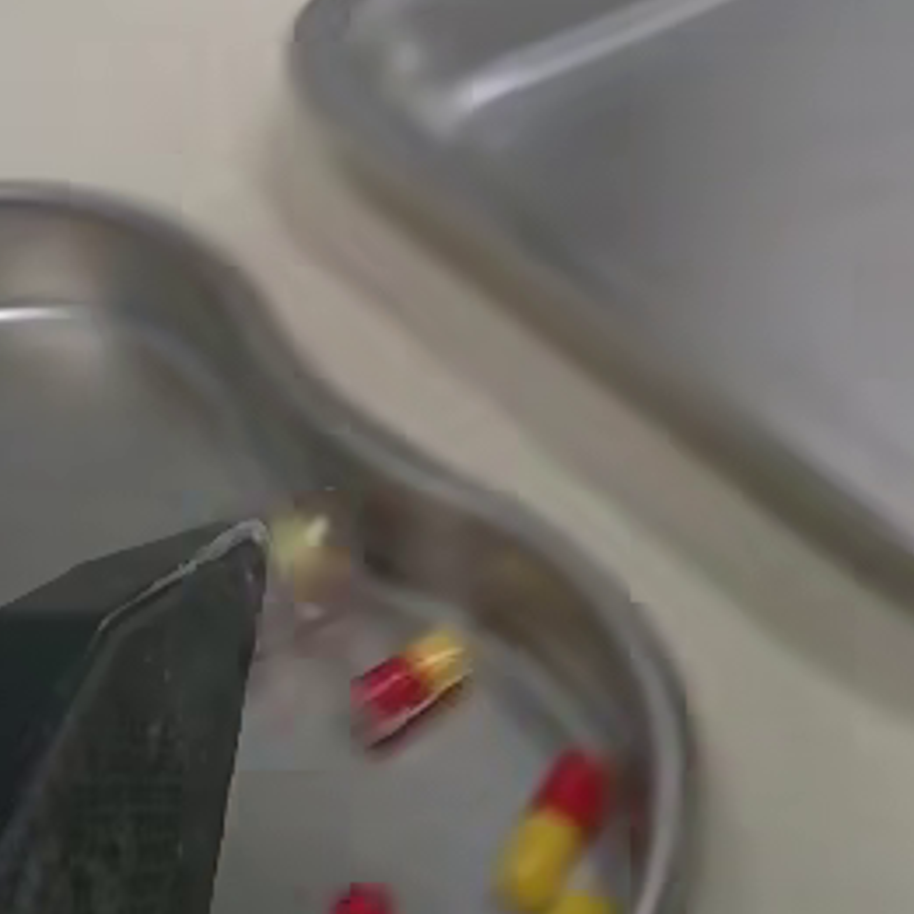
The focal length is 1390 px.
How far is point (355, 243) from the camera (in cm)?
23.7
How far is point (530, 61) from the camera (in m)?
0.287
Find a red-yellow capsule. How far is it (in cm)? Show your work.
Position in the image: (565, 817)
Edge pixels: (511, 906), (596, 761)
Span in pixels = √((596 − 511)² + (906 − 761)²) = 168 px
Actual span ≈ 1.9 cm
Distance = focal length × actual span / span in pixels = 1390 × 1.9 / 168 = 15.7 cm
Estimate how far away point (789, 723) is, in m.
0.173
